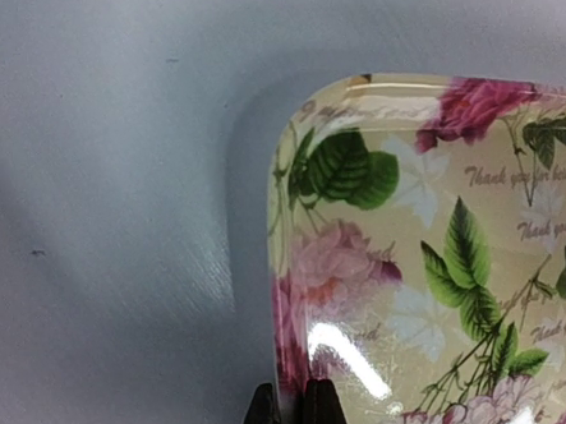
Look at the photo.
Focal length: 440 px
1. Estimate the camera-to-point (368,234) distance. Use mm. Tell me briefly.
Its depth is about 101 mm.
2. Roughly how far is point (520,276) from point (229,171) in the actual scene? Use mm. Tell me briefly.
My estimate is 90 mm.
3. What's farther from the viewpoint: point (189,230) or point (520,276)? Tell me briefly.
My answer is point (520,276).
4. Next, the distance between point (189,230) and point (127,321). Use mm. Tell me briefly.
I'd say 25 mm.
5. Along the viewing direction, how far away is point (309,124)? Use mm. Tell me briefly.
It's 95 mm away.
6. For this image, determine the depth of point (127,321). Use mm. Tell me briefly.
90 mm, roughly.
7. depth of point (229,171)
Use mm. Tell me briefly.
94 mm from the camera.
